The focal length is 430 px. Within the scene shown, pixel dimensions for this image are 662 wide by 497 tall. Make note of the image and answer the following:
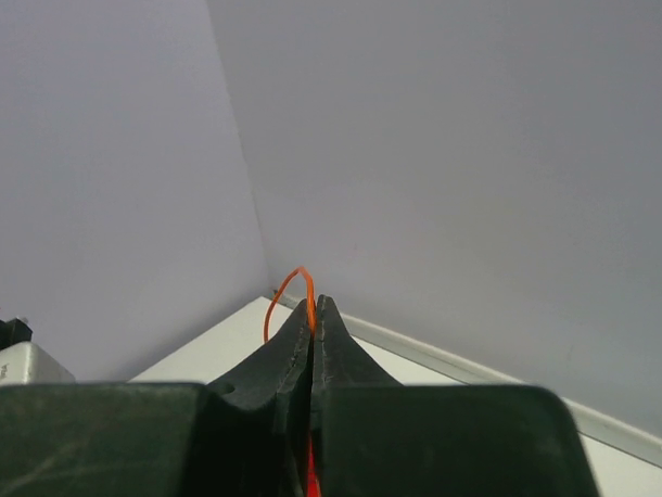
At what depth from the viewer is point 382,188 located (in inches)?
22.25

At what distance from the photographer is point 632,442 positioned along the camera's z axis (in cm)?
45.5

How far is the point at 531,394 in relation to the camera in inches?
1.32

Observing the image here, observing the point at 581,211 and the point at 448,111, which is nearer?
the point at 581,211

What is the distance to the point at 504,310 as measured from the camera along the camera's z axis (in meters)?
0.517

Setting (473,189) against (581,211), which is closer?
(581,211)

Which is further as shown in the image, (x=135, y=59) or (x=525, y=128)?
(x=135, y=59)

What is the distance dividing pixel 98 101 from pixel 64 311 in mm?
267

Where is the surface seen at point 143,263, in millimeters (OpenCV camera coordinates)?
(-266, 21, 608)

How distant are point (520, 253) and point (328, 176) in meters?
0.283

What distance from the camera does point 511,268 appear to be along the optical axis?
0.486 m

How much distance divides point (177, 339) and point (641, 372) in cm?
61.2

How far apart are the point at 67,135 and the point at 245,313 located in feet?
1.249

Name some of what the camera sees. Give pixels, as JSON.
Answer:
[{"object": "orange strand", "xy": [278, 293]}]

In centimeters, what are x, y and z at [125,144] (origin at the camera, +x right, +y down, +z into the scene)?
(-26.6, -13.4, 55.2)

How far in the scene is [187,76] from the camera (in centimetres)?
59.4

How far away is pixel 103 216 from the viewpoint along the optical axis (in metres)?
0.553

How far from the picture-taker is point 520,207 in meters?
0.450
